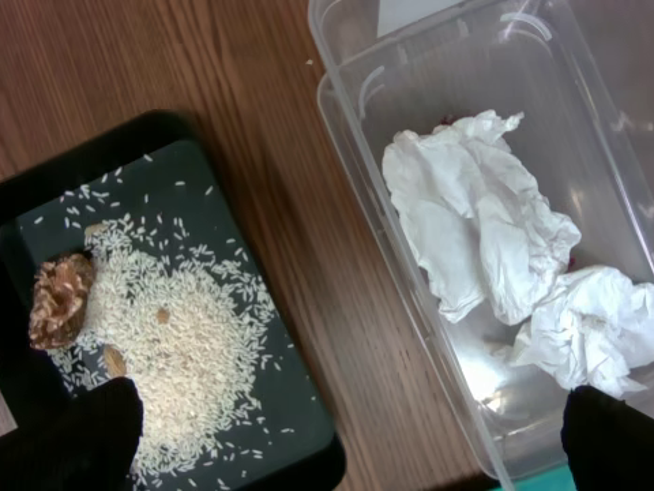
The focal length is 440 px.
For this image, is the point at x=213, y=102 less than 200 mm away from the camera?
No.

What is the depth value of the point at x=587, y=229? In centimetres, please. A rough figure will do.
31

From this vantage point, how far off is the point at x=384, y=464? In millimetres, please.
327

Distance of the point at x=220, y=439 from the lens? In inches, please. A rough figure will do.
13

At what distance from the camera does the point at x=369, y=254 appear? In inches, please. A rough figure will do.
13

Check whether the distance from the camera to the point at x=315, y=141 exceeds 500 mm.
No.

